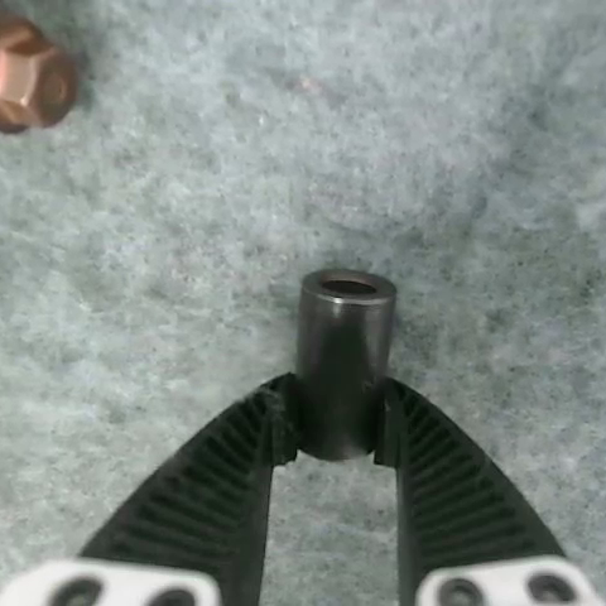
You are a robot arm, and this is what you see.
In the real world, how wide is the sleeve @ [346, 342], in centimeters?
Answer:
1.8 centimeters.
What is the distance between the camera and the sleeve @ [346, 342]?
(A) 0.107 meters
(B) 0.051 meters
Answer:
A
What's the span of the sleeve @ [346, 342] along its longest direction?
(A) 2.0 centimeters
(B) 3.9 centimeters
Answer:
B
